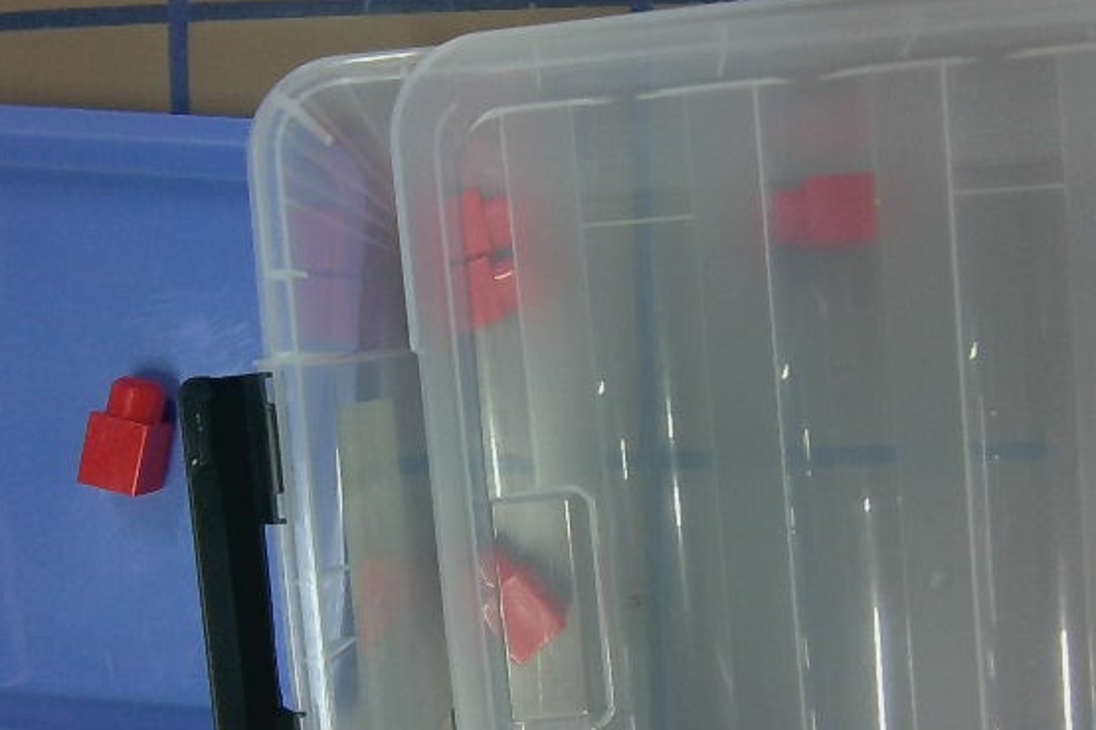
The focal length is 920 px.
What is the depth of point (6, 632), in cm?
49.9
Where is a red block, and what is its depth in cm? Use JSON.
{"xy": [127, 438], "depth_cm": 45.5}
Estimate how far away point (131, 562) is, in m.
0.493
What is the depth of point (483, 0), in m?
0.468
